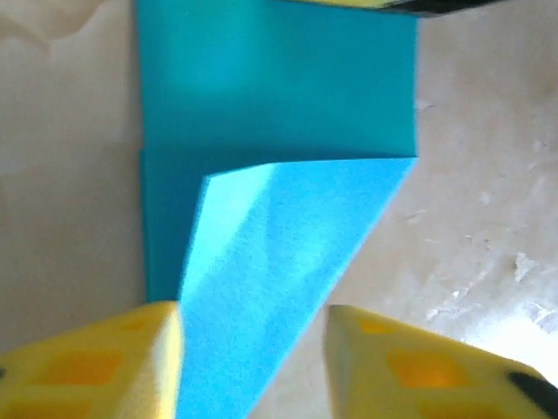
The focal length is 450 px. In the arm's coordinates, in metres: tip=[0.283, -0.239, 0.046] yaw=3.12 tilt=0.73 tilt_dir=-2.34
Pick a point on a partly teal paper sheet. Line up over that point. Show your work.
Partly teal paper sheet: pixel (277, 153)
Where the gripper would land: (201, 299)
Gap right in the picture ≈ 0.028 m
Gap up in the picture ≈ 0.040 m
Picture right, in the arm's axes = (cos(yaw), sin(yaw)) = (cos(3.12), sin(3.12)) = (-1.000, 0.022)
Picture up, in the arm's axes = (-sin(yaw), cos(yaw)) = (-0.022, -1.000)
Move = gap right × picture right + gap up × picture up = 0.028 × (-1.000, 0.022) + 0.040 × (-0.022, -1.000) = (-0.029, -0.039) m
Goal = tip + move = (0.283, -0.239) + (-0.029, -0.039) = (0.254, -0.278) m
Length of the move = √((-0.029)² + (-0.039)²) = 0.049 m
Lined up before moving (within 0.02 m)? 0.049 ≥ 0.02, so no
